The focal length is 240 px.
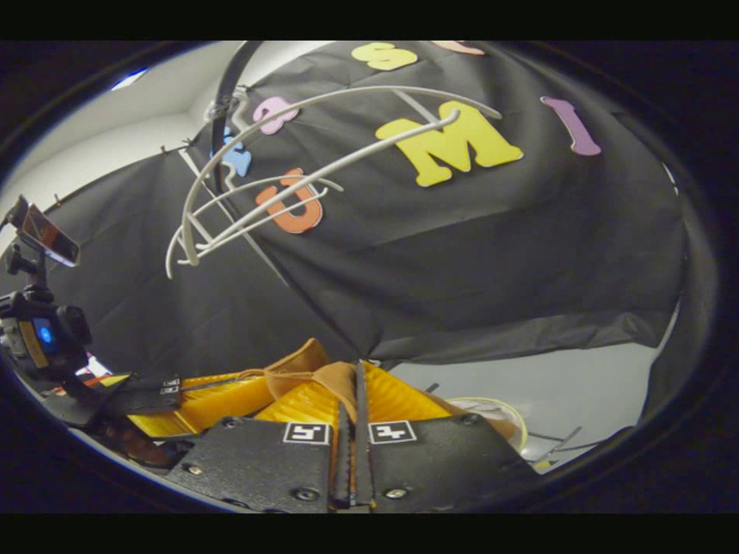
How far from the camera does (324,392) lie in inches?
4.00

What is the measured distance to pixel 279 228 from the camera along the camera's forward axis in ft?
2.852

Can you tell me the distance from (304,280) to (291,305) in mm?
154

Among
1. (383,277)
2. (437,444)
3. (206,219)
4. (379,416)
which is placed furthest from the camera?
(383,277)

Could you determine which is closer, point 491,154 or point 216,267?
point 491,154

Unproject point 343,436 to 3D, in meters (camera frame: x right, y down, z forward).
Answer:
(-0.008, 0.067, 0.067)

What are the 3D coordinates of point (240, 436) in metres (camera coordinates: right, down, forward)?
(-0.043, 0.062, 0.051)

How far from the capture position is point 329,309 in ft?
3.668

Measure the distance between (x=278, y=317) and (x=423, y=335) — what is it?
0.793 meters

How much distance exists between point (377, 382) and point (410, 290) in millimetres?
1011

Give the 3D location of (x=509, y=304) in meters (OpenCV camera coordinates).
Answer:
(0.659, 0.128, 0.929)

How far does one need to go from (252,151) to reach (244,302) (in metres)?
0.754

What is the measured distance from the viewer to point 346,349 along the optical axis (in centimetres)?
130.3

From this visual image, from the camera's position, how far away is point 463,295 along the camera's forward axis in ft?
3.327

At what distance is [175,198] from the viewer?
2.169ft

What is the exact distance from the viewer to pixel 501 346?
0.973m

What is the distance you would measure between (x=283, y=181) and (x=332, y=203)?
0.211 meters

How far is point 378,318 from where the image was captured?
1215mm

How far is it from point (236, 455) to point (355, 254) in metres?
0.949

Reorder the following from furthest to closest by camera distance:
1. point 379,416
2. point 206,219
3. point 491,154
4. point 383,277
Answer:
point 383,277 → point 206,219 → point 491,154 → point 379,416

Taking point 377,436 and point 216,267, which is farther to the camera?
point 216,267

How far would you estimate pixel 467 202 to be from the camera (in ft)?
2.308
